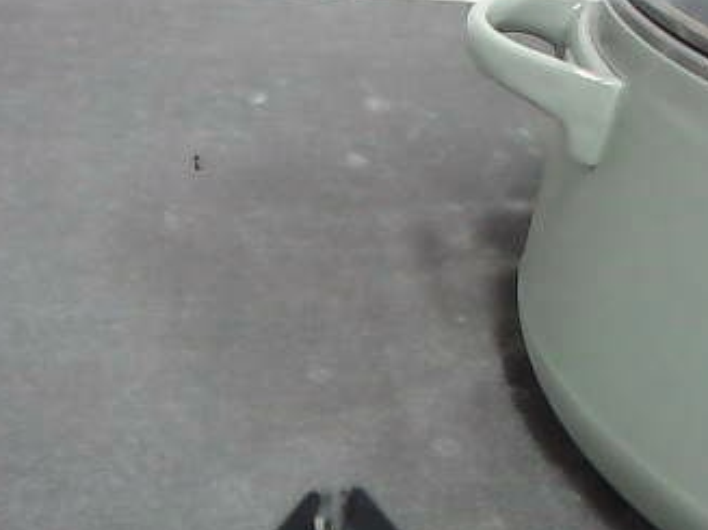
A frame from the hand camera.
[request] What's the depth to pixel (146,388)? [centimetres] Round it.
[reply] 32
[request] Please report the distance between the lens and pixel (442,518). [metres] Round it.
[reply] 0.29
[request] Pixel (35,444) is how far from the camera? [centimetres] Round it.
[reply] 30
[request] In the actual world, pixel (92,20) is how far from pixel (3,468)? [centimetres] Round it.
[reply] 40
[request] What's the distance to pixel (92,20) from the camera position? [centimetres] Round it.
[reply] 62
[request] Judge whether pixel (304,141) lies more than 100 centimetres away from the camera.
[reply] No.
